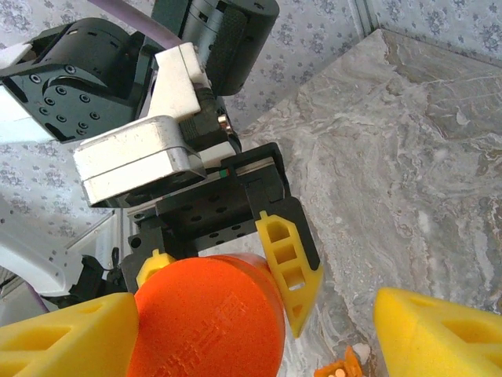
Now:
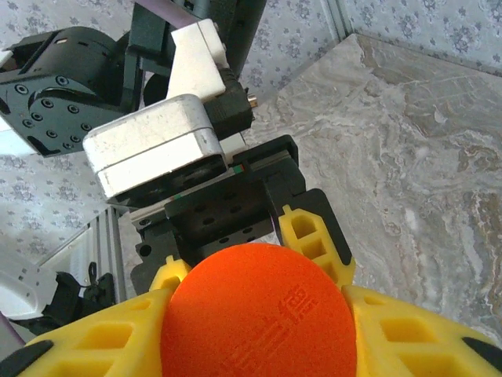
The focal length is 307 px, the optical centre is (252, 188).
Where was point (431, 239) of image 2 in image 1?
[442, 244]
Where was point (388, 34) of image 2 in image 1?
[415, 30]
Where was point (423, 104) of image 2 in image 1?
[445, 105]
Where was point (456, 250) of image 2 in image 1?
[467, 255]
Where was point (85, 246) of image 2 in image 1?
[110, 232]
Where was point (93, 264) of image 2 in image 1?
[116, 249]
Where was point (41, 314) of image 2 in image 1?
[68, 293]
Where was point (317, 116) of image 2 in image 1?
[336, 114]
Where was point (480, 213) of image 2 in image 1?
[496, 219]
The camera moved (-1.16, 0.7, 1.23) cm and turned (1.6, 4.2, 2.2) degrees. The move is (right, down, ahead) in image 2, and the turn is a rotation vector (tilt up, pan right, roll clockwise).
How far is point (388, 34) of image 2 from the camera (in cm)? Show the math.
In image 1: (415, 30)
Lens distortion: small
Corrected for the turn = (415, 30) rotated by (-1.6, -4.2, -2.2) degrees = (380, 40)
Disparity in x = 380 - 388 = -8 px, too small to triangulate
Depth by eye: about 63.1 cm
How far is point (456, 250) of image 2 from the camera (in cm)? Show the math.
In image 1: (467, 255)
Lens distortion: small
Corrected for the turn = (467, 255) rotated by (-1.6, -4.2, -2.2) degrees = (439, 253)
Disparity in x = 439 - 456 = -17 px
Pixels from centre = 439 - 252 = 187 px
Depth = (focal length * move right - pixels from centre * move ahead) / disparity = (307 * (-1.16) - 187 * 1.23) / (-17) = (-356.12 - 230.01) / (-17) = -586.13 / (-17) = 34.5 cm
